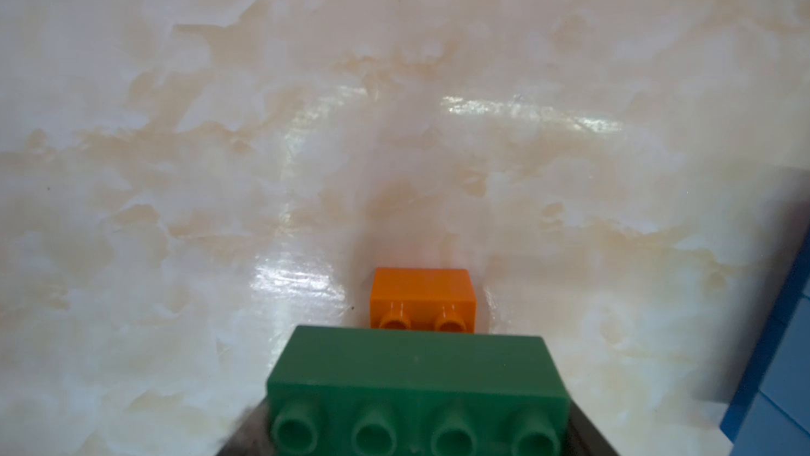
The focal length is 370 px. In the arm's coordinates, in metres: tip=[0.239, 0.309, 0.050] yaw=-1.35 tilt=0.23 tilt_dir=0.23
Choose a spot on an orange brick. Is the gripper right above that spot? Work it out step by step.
Orange brick: pixel (421, 294)
Spot straight below the gripper: (410, 412)
Error right in the picture ≈ 0.003 m
Error up in the picture ≈ 0.021 m
Picture right, in the arm's axes = (cos(yaw), sin(yaw)) = (cos(-1.35), sin(-1.35)) = (0.219, -0.976)
Picture up, in the arm's axes = (-sin(yaw), cos(yaw)) = (0.976, 0.219)
Move = error right × picture right + error up × picture up = 0.003 × (0.219, -0.976) + 0.021 × (0.976, 0.219) = (0.021, 0.002) m
Goal = tip + move = (0.239, 0.309) + (0.021, 0.002) = (0.260, 0.311) m
Length of the move = √(0.021² + 0.002²) = 0.021 m
Lined up (within 0.02 m)? 0.021 ≥ 0.02, so no
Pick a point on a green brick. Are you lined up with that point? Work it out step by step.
Green brick: pixel (416, 394)
Spot straight below the gripper: (410, 412)
Error right in the picture ≈ 0.001 m
Error up in the picture ≈ 0.023 m
Picture right, in the arm's axes = (cos(yaw), sin(yaw)) = (cos(-1.35), sin(-1.35)) = (0.219, -0.976)
Picture up, in the arm's axes = (-sin(yaw), cos(yaw)) = (0.976, 0.219)
Move = error right × picture right + error up × picture up = 0.001 × (0.219, -0.976) + 0.023 × (0.976, 0.219) = (0.023, 0.004) m
Goal = tip + move = (0.239, 0.309) + (0.023, 0.004) = (0.262, 0.313) m
Length of the move = √(0.023² + 0.004²) = 0.023 m
Lined up (within 0.02 m)? 0.023 ≥ 0.02, so no
